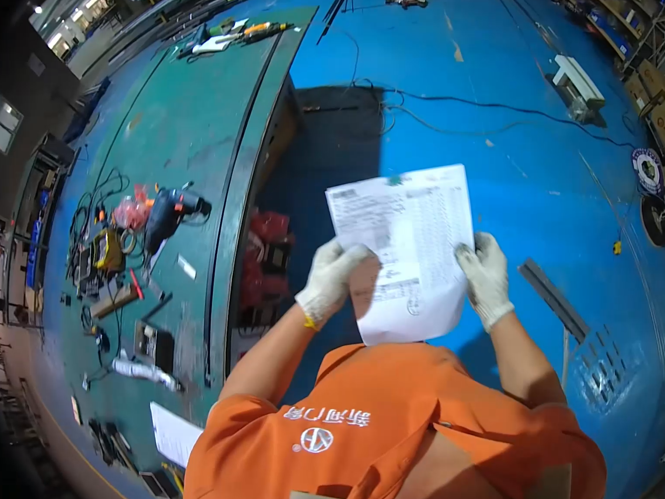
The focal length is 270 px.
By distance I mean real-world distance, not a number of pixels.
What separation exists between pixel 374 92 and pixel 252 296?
4.753ft

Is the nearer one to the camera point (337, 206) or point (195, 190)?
point (337, 206)

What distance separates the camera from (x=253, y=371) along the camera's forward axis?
0.354 metres

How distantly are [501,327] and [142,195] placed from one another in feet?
3.167

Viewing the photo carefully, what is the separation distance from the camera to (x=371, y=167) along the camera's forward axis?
149.5cm

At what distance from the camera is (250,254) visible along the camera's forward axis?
102.1 centimetres

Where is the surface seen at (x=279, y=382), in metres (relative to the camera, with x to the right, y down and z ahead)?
(-0.085, 0.201, 0.364)

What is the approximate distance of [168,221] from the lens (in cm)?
70.4

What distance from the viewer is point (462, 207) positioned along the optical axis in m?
0.369

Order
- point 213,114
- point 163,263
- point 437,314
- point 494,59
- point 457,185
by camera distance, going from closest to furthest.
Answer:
point 457,185 → point 437,314 → point 163,263 → point 213,114 → point 494,59

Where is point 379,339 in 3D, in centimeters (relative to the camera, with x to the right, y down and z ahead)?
(8.2, 16.4, 46.3)

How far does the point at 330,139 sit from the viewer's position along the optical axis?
1.539 metres

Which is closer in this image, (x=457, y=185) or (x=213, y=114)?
(x=457, y=185)

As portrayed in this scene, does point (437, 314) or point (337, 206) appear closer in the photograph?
point (337, 206)

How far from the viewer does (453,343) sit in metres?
1.208

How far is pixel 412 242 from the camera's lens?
404 mm

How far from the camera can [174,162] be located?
80.2cm

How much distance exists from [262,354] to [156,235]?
0.600m

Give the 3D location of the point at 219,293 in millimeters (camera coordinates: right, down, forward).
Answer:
(-301, 118, 656)

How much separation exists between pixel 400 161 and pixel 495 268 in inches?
48.20

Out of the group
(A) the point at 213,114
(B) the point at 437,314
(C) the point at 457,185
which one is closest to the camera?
(C) the point at 457,185

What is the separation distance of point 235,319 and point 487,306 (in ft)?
2.807

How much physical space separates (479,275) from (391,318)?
16.0cm
